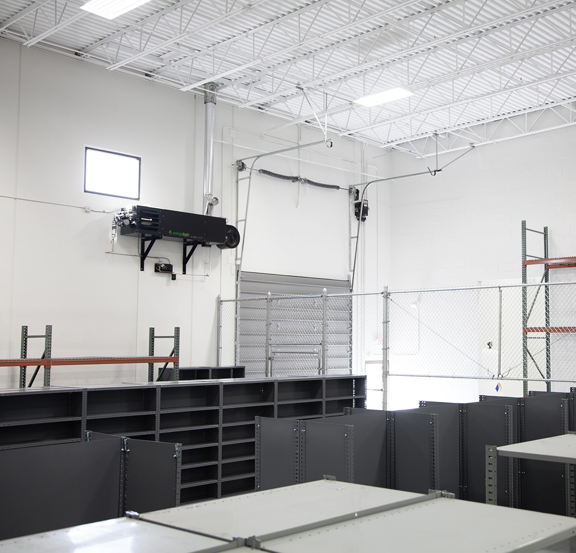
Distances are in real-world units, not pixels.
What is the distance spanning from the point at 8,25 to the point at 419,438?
23.6 ft

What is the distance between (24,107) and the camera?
28.5 feet

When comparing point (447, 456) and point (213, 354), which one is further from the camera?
point (213, 354)

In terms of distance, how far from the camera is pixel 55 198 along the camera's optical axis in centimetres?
893

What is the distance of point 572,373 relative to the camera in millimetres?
10719

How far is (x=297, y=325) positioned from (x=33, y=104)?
5.66 metres

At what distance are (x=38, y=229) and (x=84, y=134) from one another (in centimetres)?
160

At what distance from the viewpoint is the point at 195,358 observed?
10.3m

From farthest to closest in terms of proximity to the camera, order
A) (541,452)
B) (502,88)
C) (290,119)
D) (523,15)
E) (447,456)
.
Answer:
(290,119) → (502,88) → (523,15) → (447,456) → (541,452)

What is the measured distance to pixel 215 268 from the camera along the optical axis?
10.8 meters

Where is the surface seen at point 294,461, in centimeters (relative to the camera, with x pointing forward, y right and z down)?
(496, 5, 145)

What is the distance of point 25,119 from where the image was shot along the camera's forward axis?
28.6ft

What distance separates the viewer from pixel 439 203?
12977mm

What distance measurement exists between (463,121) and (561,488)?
27.3 feet

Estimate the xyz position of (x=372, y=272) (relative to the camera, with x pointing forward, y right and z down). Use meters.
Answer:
(13.36, 1.78, -0.08)

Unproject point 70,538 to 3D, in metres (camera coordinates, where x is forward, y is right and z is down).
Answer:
(2.30, -0.79, 0.95)

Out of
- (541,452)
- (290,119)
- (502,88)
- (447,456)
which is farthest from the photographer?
(290,119)

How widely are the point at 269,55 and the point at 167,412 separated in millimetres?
4956

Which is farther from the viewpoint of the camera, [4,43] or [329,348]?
[329,348]

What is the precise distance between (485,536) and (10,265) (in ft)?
24.9

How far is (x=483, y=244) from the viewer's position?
1225 cm

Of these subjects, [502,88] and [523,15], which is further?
[502,88]

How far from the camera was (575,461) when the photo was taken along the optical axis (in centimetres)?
379
